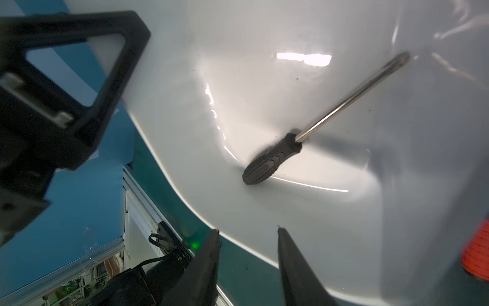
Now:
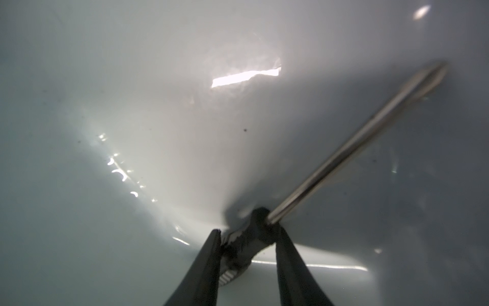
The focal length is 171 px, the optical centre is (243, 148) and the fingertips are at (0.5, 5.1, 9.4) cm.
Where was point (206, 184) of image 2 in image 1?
[260, 112]
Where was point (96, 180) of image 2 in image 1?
[195, 98]
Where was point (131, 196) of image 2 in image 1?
[211, 114]
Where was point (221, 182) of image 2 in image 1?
[271, 111]
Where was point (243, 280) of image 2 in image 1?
[263, 188]
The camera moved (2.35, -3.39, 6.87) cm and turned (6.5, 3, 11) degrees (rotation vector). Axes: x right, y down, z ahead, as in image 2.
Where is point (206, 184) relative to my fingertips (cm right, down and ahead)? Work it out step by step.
In image 1: (260, 112)
Lens distortion: small, but non-square pixels can throw off triangulation
Estimated depth: about 9.6 cm
Right of the camera = (x - centre x) * depth / focal length = (206 - 243) * 9.6 / 171 = -2.1 cm
Down from the camera = (y - centre y) * depth / focal length = (184 - 148) * 9.6 / 171 = 2.0 cm
Offset = (right, down, depth) - fingertips = (-2.1, 2.0, 9.6) - (0.5, 5.1, 9.4) = (-2.6, -3.1, 0.2) cm
Between the fingers? no
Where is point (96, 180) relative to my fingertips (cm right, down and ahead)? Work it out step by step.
In image 1: (195, 98)
Lens distortion: small
Corrected for the turn = (195, 98) rotated by (-6.5, -3, -11) degrees = (180, 128)
Parallax in x = 180 - 96 = 84 px
Pixels from centre = 180 - 243 = -63 px
Depth = (focal length * move right - pixels from centre * move ahead) / parallax = (171 * 2.35 - (-63) * 6.87) / 84 = (401.85 - (-432.81)) / 84 = 834.66 / 84 = 9.9 cm
Right of the camera: about -8.5 cm
Down from the camera: about 1.7 cm
Offset = (right, down, depth) - fingertips = (-8.5, 1.7, 9.9) - (0.5, 5.1, 9.4) = (-9.0, -3.4, 0.5) cm
Between the fingers? no
